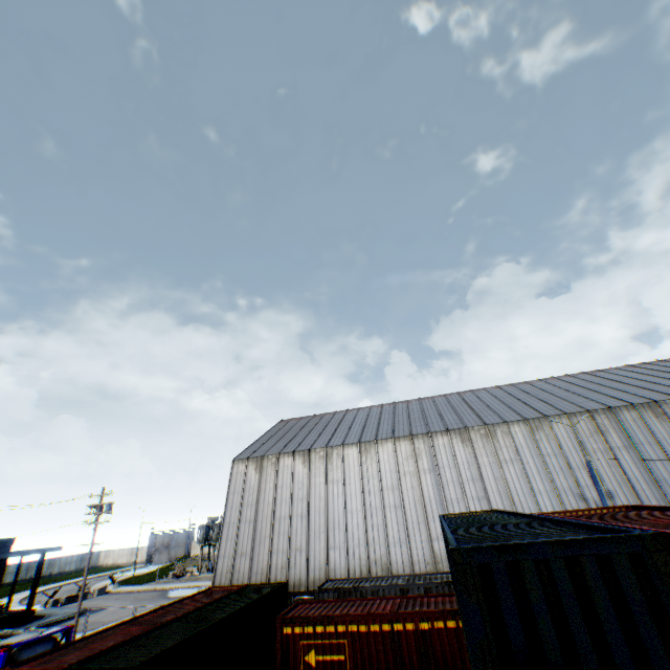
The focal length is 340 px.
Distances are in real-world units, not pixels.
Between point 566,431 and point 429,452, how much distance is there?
387 inches

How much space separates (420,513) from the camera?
77.4 feet

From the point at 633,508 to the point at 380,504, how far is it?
18068mm

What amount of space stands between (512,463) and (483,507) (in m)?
3.83

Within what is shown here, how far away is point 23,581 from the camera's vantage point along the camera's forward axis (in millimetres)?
61031

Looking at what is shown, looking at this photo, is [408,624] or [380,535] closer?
[408,624]

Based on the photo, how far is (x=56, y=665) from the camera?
36.8 feet

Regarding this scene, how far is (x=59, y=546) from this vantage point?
33000 mm

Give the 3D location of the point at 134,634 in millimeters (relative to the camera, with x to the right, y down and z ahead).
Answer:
(-7906, 11828, 13211)

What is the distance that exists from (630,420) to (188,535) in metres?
76.9

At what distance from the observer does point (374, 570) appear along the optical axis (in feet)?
73.1

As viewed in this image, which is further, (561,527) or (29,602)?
(29,602)

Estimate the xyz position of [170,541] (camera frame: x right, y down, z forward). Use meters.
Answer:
(-36.11, 45.29, 73.38)

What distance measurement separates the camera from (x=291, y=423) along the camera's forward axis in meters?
39.9

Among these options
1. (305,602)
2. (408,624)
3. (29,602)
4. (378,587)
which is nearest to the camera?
(408,624)

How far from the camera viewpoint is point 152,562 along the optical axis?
238 feet

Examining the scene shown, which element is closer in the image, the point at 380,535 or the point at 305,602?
the point at 305,602

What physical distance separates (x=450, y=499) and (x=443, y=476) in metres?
1.59

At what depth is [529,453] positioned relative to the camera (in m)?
24.0

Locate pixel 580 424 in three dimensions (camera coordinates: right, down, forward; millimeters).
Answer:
(17828, 6500, 24328)

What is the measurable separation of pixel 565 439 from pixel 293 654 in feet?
71.4

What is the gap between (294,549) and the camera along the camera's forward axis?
24344 millimetres

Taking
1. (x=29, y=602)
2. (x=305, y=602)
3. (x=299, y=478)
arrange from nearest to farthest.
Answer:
(x=305, y=602) < (x=299, y=478) < (x=29, y=602)
